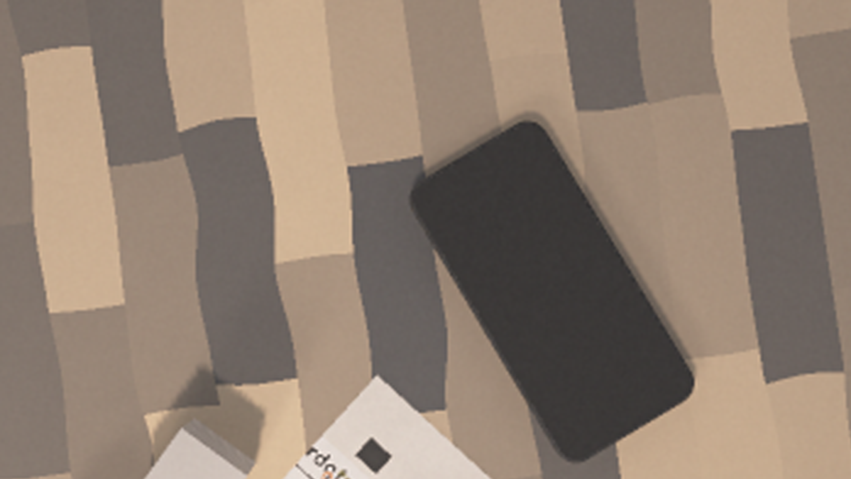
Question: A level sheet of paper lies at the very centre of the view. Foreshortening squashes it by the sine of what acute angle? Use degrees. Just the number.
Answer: 87

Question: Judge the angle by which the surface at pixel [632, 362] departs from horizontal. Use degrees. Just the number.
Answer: 0

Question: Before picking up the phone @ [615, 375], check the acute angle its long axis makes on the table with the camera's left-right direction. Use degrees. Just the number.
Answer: 59

